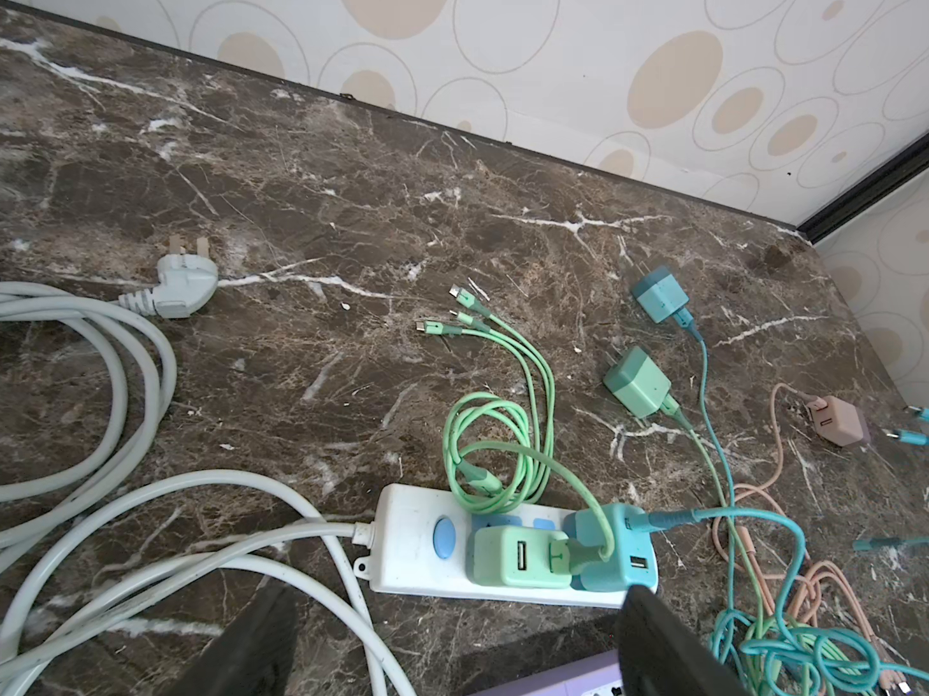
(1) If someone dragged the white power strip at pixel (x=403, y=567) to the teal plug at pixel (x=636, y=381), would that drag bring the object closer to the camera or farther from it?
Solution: farther
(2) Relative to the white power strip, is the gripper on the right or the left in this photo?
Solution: right
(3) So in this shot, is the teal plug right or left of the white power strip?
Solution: right
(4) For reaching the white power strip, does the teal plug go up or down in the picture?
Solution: down
